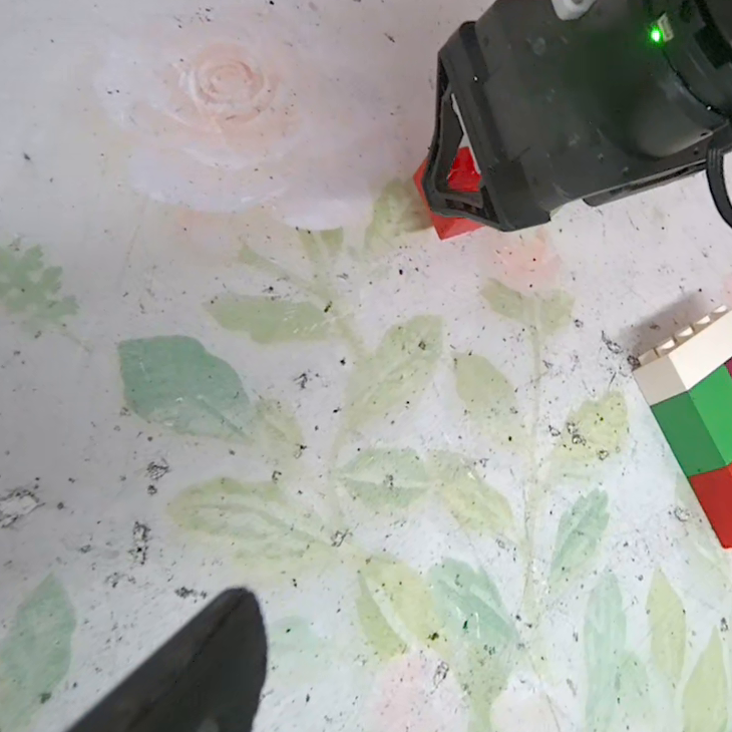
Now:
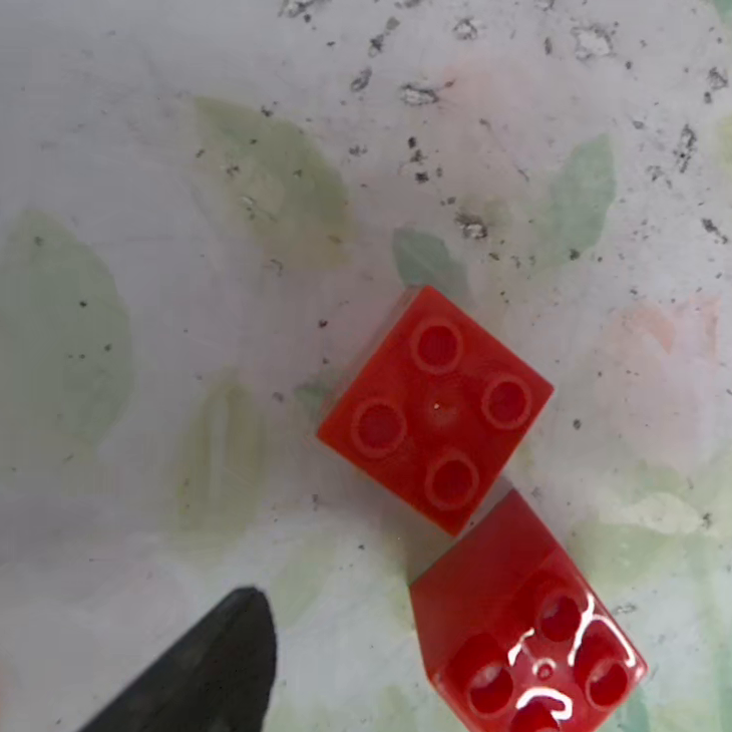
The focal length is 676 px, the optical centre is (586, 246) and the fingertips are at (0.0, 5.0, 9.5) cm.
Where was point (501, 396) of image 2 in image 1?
out of view
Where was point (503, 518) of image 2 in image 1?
out of view
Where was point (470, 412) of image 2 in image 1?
out of view
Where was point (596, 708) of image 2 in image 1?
out of view
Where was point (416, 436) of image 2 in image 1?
out of view
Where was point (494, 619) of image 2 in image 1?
out of view
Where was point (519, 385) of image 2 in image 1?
out of view
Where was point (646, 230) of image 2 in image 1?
[119, 632]
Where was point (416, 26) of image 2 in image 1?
out of view
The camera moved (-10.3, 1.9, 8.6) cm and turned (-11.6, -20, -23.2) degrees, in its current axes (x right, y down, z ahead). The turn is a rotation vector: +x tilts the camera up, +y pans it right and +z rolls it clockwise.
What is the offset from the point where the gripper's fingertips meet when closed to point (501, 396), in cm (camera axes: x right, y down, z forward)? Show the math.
Match in image 1: out of view, so can't triangulate
Depth by eye ≈ 12.8 cm
Right of the camera = (x - centre x) * depth / focal length = (501 - 586) * 12.8 / 676 = -1.6 cm
Down from the camera = (y - centre y) * depth / focal length = (396 - 246) * 12.8 / 676 = 2.8 cm
Offset = (right, down, depth) - fingertips = (-1.6, 2.8, 12.8) - (0.0, 5.0, 9.5) = (-1.6, -2.2, 3.3) cm
Between the fingers? no
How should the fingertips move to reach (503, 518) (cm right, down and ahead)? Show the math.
Match in image 1: out of view, so can't triangulate
Depth by eye ≈ 15.7 cm
Right of the camera ≈ -1.9 cm
Down from the camera ≈ 5.9 cm
Offset = (right, down, depth) - fingertips = (-1.9, 5.9, 15.7) - (0.0, 5.0, 9.5) = (-1.9, 0.9, 6.2) cm
Between the fingers? no
